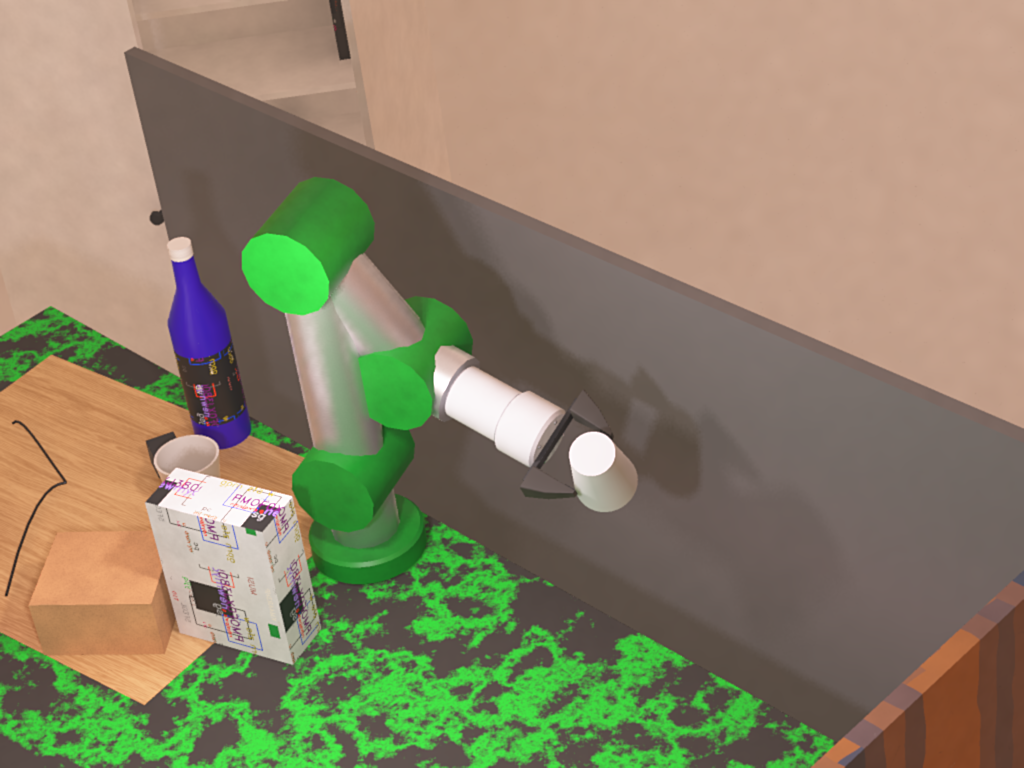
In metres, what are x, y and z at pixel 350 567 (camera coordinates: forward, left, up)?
(2.865, 0.194, -0.221)

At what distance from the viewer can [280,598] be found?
272.7 cm

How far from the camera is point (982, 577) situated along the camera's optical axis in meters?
2.638

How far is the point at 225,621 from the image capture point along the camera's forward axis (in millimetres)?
2795

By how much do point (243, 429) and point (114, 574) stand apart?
37.1cm

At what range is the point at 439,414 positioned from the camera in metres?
2.750

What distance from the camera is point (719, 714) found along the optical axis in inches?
104.02

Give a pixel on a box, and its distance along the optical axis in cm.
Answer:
(103,595), 279.7 cm

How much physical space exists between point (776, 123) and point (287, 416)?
194.8 centimetres

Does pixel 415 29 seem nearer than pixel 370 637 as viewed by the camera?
No

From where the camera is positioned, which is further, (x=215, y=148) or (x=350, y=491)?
(x=215, y=148)

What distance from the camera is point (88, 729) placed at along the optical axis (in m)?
2.738

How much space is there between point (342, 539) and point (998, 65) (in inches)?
113.42

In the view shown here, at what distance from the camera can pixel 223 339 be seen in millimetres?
3048

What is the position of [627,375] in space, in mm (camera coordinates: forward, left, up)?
(2924, -142, 10)

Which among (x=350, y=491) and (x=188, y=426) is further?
(x=188, y=426)

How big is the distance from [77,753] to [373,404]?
0.522 m

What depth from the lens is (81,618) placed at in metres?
2.803
